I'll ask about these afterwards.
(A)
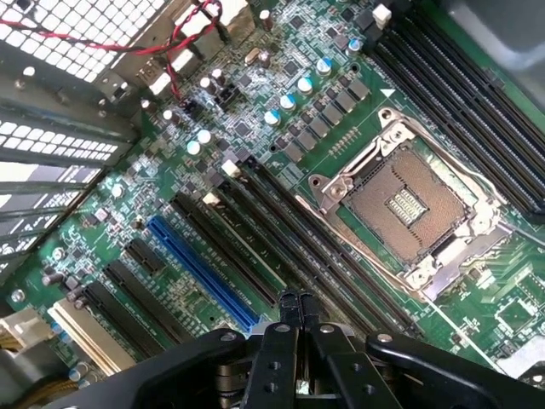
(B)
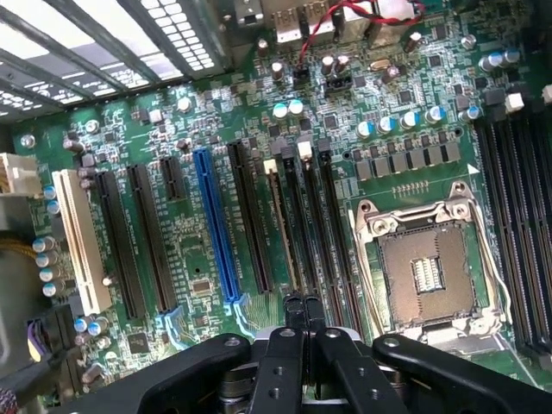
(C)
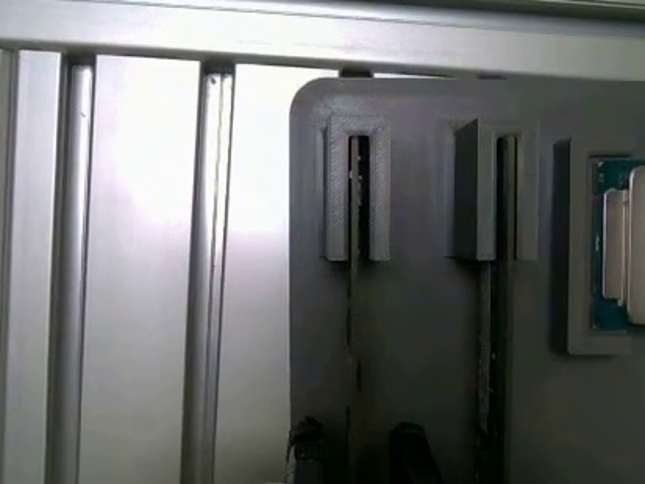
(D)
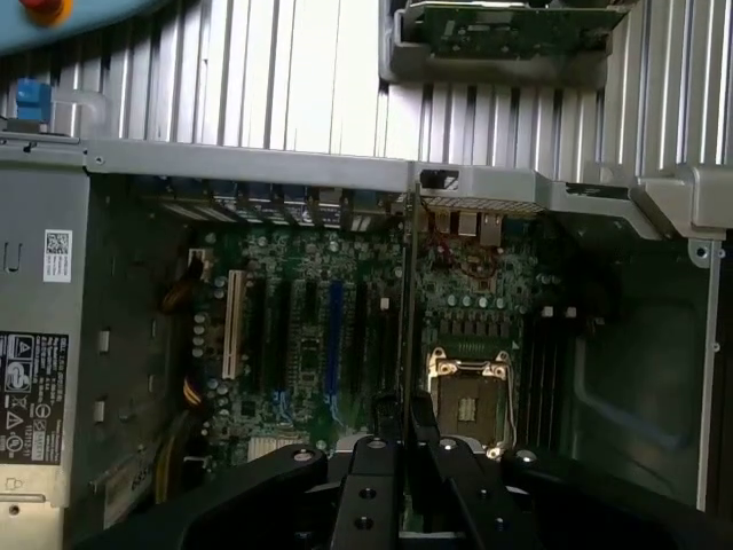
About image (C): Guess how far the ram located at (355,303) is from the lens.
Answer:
About 16 centimeters.
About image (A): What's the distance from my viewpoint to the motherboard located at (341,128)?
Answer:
About 20 centimeters from the camera.
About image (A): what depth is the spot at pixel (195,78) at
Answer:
Estimated at 20 centimeters.
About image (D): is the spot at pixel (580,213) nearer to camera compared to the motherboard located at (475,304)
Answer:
Yep.
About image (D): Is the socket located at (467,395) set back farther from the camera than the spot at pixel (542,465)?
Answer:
Yep.
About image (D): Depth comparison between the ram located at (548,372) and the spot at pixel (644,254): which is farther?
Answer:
I'd go with the ram located at (548,372).
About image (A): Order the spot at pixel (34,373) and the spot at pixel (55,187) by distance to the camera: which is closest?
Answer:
The spot at pixel (55,187) sits closer.
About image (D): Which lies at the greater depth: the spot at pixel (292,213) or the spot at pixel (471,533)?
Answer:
The spot at pixel (292,213) sits farther back.
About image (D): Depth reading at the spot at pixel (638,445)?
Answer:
It's roughly 30 centimeters from the lens.
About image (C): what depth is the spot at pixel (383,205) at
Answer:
The depth is 15 centimeters.
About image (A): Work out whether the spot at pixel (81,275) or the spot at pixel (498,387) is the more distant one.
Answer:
It's the spot at pixel (81,275).
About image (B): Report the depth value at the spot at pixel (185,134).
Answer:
Maybe 20 centimeters.
